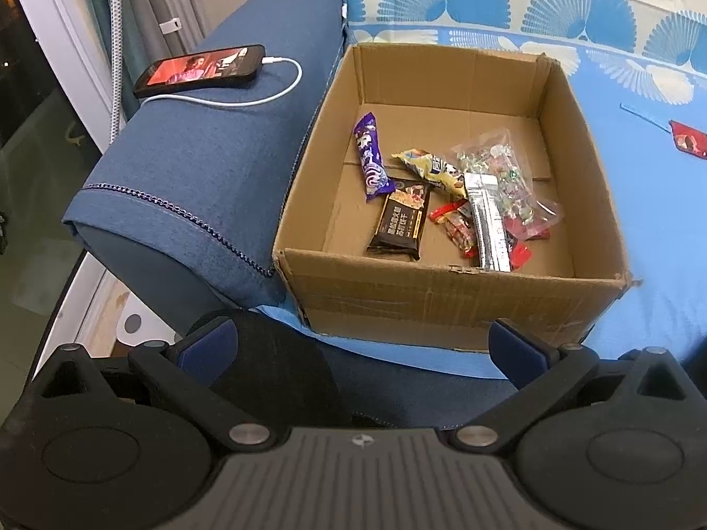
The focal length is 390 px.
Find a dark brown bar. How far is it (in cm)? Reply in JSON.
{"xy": [399, 221], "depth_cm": 40.0}
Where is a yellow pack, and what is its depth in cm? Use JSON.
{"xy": [428, 168], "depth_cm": 44.1}
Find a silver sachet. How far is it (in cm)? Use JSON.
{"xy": [488, 223], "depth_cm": 38.0}
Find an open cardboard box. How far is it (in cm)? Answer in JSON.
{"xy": [444, 296], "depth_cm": 29.2}
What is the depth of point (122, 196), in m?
0.295
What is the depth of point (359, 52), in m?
0.491
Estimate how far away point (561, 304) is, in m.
0.276
